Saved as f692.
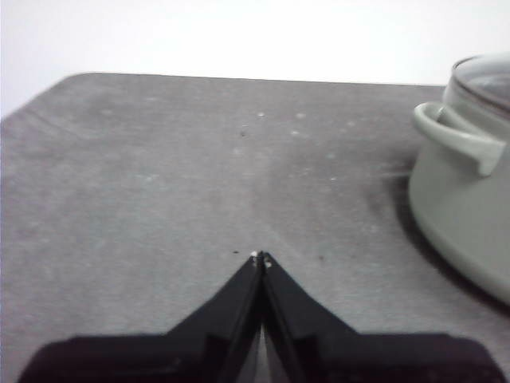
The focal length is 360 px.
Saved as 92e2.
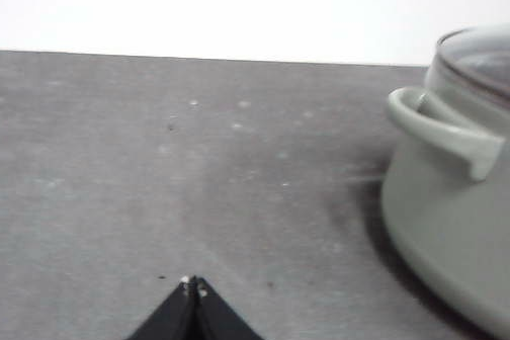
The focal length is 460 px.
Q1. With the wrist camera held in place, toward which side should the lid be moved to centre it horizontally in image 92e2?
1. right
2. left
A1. 2

